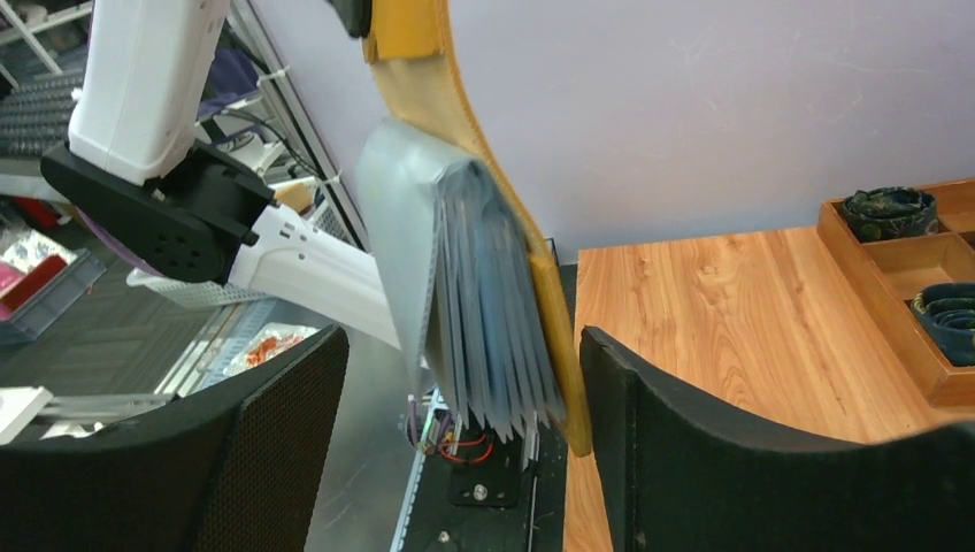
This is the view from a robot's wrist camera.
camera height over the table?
It's 17.8 inches up.

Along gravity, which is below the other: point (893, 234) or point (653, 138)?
Point (893, 234) is lower.

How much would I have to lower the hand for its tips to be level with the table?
The drop is 13.7 inches.

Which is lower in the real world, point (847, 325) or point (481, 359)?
It's point (847, 325).

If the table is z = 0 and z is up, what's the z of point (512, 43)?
Its height is 11.4 inches.

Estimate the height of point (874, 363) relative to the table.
It's 0.0 inches up.

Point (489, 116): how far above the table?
It's 8.3 inches up.

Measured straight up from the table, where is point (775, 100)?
It's 6.5 inches up.

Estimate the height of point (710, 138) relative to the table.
Its height is 5.1 inches.

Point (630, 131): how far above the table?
Its height is 6.2 inches.

